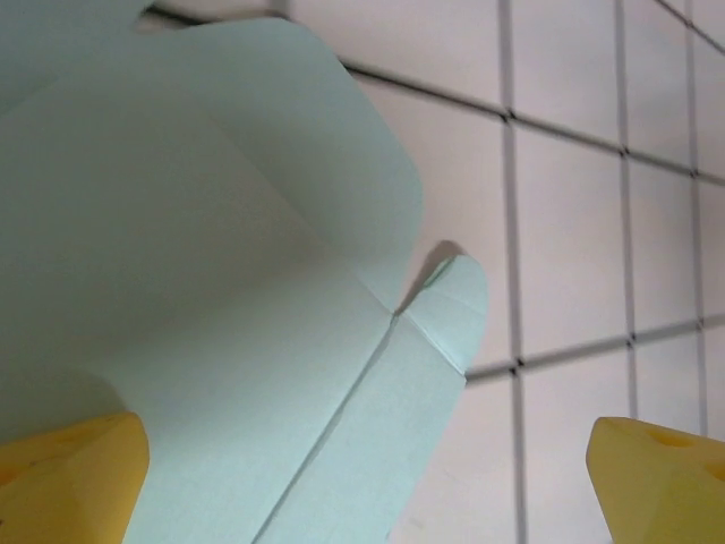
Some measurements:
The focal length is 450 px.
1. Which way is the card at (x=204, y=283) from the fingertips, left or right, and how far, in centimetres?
About 3.9 centimetres to the left.
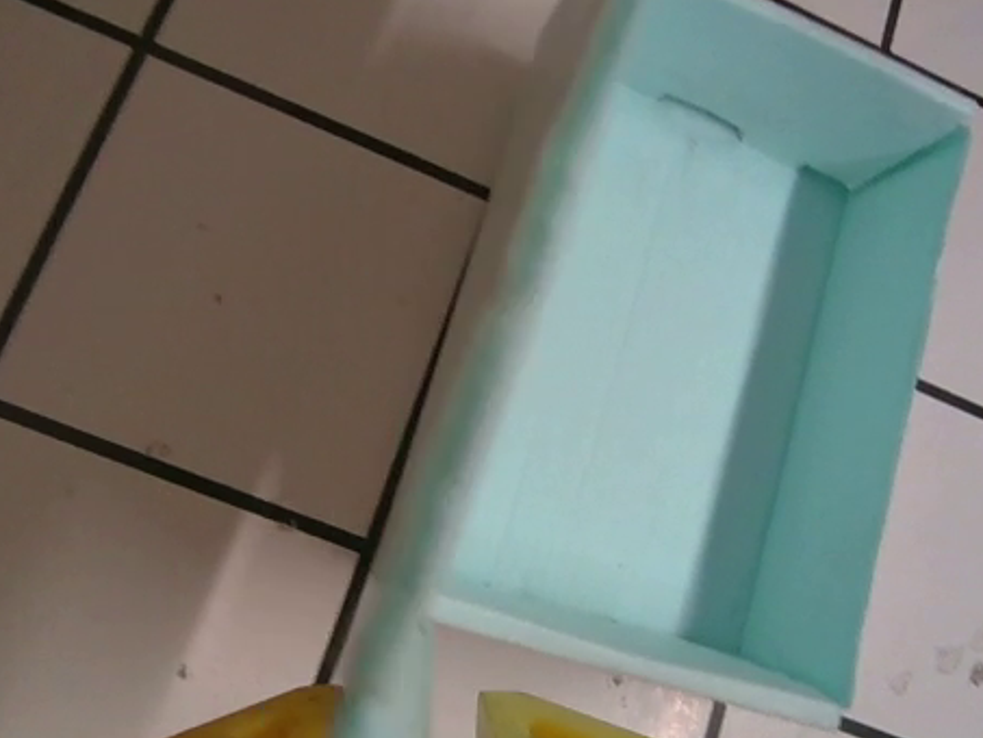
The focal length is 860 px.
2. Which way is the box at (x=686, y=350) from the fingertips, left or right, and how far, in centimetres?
About 7.6 centimetres to the right.
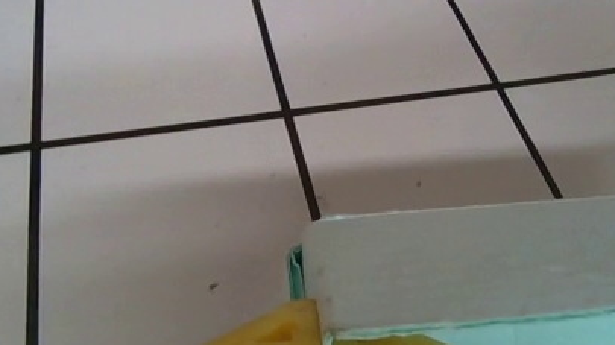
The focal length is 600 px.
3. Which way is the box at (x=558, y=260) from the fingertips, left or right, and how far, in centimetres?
About 3.7 centimetres to the right.
